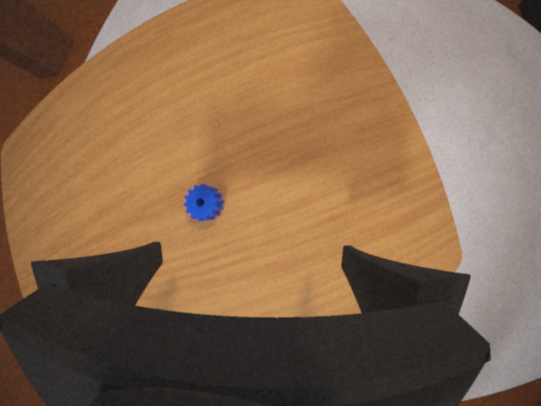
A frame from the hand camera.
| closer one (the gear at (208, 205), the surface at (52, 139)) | the gear at (208, 205) |
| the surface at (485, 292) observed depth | 7.5 in |
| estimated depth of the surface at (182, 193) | 8.6 in |
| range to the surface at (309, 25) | 8.4 in |
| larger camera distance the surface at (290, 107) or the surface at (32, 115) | the surface at (32, 115) |
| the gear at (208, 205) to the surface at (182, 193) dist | 1.6 in |
